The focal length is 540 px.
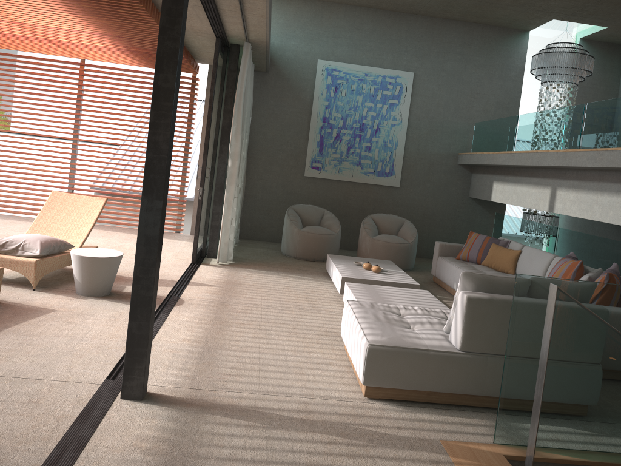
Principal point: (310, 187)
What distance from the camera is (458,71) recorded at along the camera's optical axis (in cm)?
960

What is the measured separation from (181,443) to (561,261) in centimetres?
412

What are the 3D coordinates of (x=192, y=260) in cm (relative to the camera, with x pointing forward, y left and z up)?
(691, 152, -94)

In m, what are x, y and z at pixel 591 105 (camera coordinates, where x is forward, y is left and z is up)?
(6.16, -3.23, 0.94)

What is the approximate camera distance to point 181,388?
3.28 meters

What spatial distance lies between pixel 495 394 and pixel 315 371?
1.21 m

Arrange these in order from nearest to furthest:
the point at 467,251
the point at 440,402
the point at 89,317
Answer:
the point at 440,402 < the point at 89,317 < the point at 467,251

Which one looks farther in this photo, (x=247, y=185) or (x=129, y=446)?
(x=247, y=185)

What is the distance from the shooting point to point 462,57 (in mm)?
9594

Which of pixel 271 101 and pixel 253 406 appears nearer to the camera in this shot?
pixel 253 406

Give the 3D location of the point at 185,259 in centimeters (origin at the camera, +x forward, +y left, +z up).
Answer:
(723, 169, -96)

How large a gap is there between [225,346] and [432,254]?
6.35m

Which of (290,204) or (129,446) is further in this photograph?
(290,204)

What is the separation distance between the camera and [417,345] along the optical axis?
344 centimetres

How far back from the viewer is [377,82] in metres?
9.47

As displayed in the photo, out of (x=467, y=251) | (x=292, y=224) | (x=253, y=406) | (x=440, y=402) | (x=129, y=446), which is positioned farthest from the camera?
(x=292, y=224)

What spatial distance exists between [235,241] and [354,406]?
561cm

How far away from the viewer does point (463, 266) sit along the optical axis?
22.1 feet

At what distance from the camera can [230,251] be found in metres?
7.26

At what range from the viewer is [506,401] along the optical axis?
119 inches

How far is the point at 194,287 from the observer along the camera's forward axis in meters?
5.71

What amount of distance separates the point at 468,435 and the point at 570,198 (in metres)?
4.29

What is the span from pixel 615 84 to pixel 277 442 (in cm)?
968
